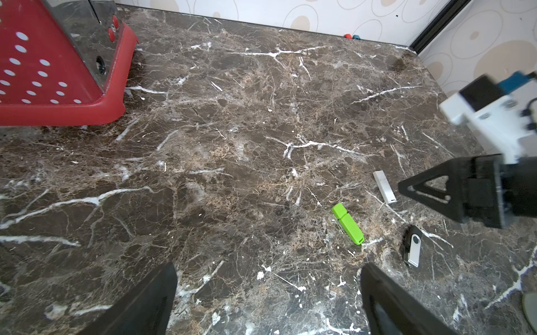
Which edge of the photo, left or right, is the black drive at 412,246 nearer to?

right

Which side of centre, right or left, is the only one the black drive at 412,246 is present in?

right

